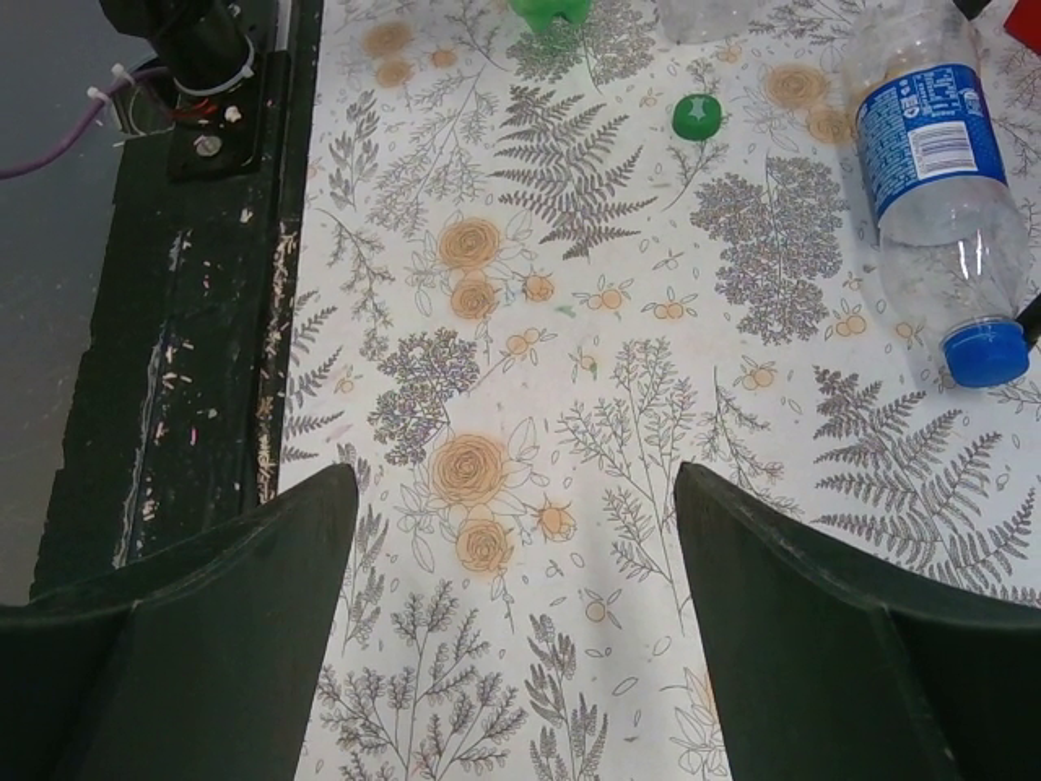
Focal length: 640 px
The camera sees the green cap located at 700,113 at a depth of 400 millimeters.
The z-distance from the camera to the blue-labelled bottle is 295 millimeters.
The green cap located at 700,113 has a width of 29 millimeters.
The camera is separated from the blue cap located at 988,353 by 281 millimeters.
